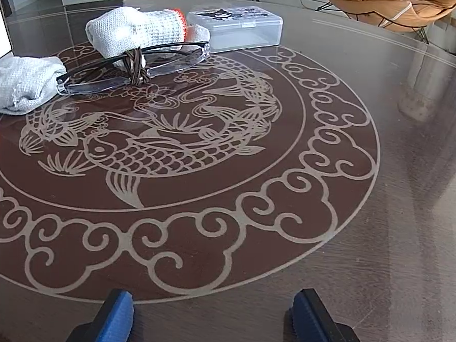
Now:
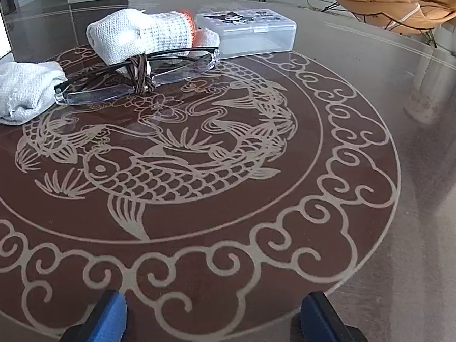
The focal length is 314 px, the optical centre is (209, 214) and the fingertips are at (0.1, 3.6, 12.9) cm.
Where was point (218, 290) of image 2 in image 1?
[207, 249]
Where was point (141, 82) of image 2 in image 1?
[137, 74]
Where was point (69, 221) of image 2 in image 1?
[70, 195]
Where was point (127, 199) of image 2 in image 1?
[124, 174]
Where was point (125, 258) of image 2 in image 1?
[121, 224]
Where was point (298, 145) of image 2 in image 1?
[282, 126]
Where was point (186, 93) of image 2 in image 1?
[179, 83]
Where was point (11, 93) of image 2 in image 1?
[15, 84]
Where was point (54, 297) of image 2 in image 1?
[55, 261]
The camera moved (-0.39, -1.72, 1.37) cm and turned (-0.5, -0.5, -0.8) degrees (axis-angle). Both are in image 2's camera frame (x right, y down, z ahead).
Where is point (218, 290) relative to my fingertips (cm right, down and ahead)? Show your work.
In image 1: (207, 249)
Lens distortion: small
Without the rotation = (207, 249) rotated by (0.5, 0.5, 0.8) degrees = (209, 246)
Parallax in y = 246 - 290 = -44 px
Pixels from centre = 246 - 214 = 32 px
Depth = (focal length * move down - pixels from centre * move ahead) / parallax = (314 * (-1.72) - 32 * 1.37) / (-44) = (-540.08 - 43.84) / (-44) = -583.92 / (-44) = 13.3 cm
Right of the camera = (x - centre x) * depth / focal length = (218 - 209) * 13.3 / 314 = 0.4 cm
Down from the camera = (y - centre y) * depth / focal length = (290 - 214) * 13.3 / 314 = 3.2 cm
Offset = (right, down, depth) - fingertips = (0.4, 3.2, 13.3) - (0.1, 3.6, 12.9) = (0.3, -0.4, 0.4) cm
Between the fingers? yes
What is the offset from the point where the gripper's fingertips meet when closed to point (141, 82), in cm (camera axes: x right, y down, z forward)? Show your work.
In image 1: (137, 74)
Lens distortion: too large to triangulate
Depth by eye ~ 21.7 cm
Right of the camera ~ -5.1 cm
Down from the camera ~ -10.0 cm
Offset = (right, down, depth) - fingertips = (-5.1, -10.0, 21.7) - (0.1, 3.6, 12.9) = (-5.2, -13.6, 8.8) cm
Between the fingers? no
